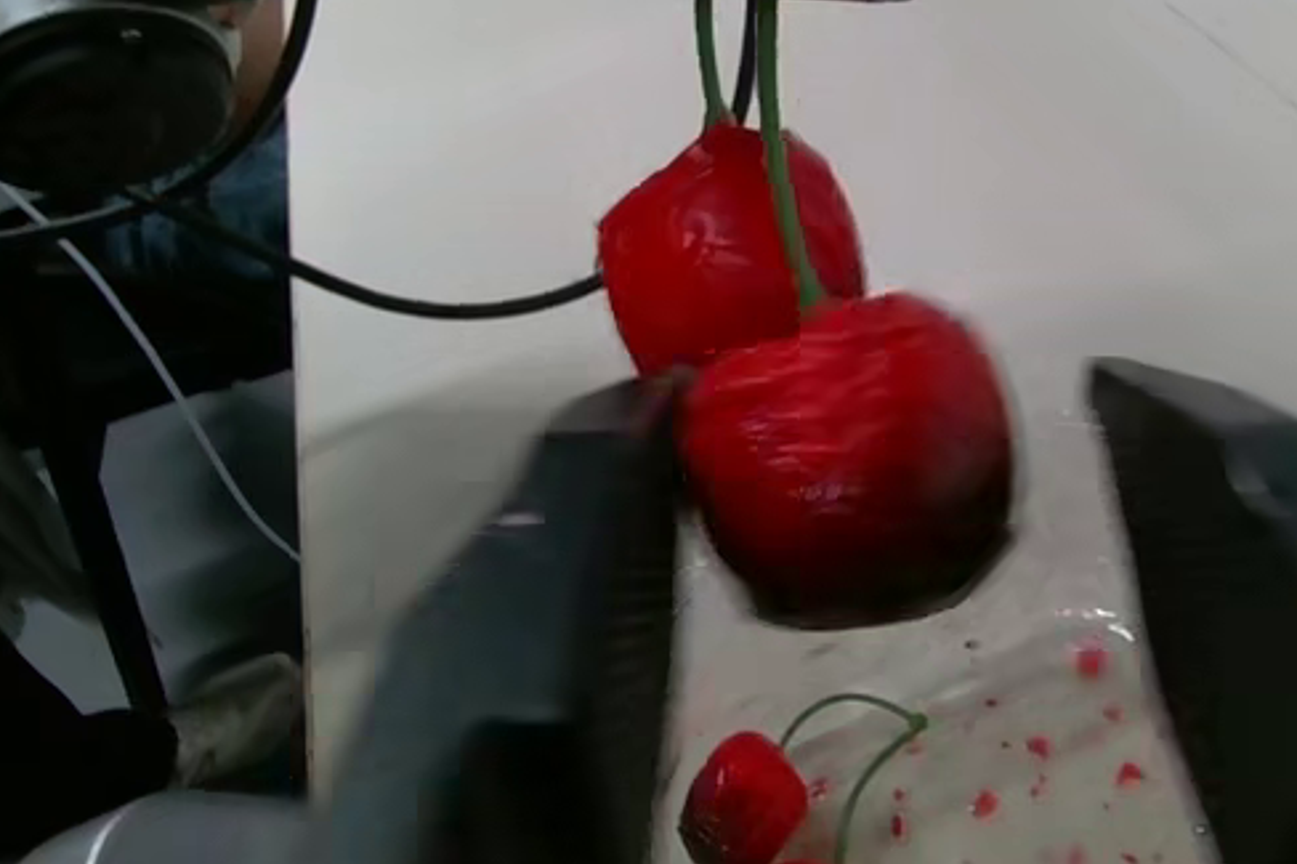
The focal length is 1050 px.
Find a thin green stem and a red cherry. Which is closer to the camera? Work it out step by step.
Thin green stem: at (915, 721), depth: about 25.9 cm
Red cherry: at (849, 442), depth: about 7.9 cm
Comparison: 7.9 < 25.9
Answer: red cherry
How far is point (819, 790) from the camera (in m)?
0.251
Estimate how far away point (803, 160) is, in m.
0.102
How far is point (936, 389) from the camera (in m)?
0.082
